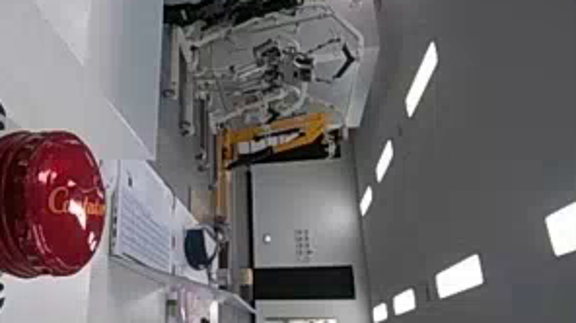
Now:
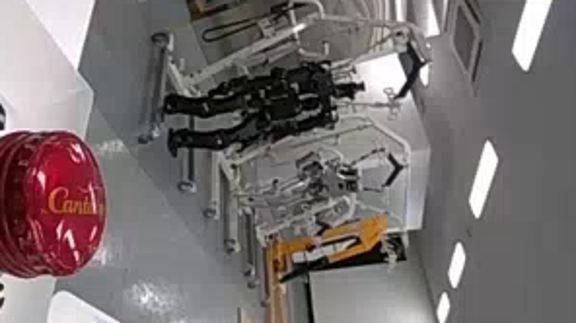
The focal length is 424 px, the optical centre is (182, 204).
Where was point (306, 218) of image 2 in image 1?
[258, 106]
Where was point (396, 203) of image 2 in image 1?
[342, 97]
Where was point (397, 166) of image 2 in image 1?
[350, 58]
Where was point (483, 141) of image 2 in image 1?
[428, 41]
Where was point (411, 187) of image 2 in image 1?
[357, 85]
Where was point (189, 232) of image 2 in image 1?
hidden
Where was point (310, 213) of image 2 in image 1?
[262, 101]
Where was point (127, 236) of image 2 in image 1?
hidden
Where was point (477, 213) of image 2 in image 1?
[411, 112]
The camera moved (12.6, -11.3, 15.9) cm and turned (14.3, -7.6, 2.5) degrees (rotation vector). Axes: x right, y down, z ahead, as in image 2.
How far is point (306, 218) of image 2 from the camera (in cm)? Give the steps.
Match in image 1: (258, 106)
Lens distortion: small
With the camera's turn undone = (258, 106) rotated by (-14.3, 7.6, -2.5) degrees = (313, 208)
Parallax in y = 208 - 218 = -10 px
Pixels from centre = 208 - 204 = 4 px
Depth = (focal length · move down - pixels from centre · move ahead) / parallax = (424 · (-11.3) - 4 · 15.9) / (-10) = (-4791.2 - 63.6) / (-10) = -4854.8 / (-10) = 485.5 cm
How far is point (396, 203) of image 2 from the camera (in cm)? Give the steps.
Match in image 1: (342, 97)
Lens distortion: small
With the camera's turn undone = (342, 97) rotated by (-14.3, 7.6, -2.5) degrees = (401, 194)
Parallax in y = 194 - 203 = -9 px, too small to triangulate
Depth ≈ 656.5 cm
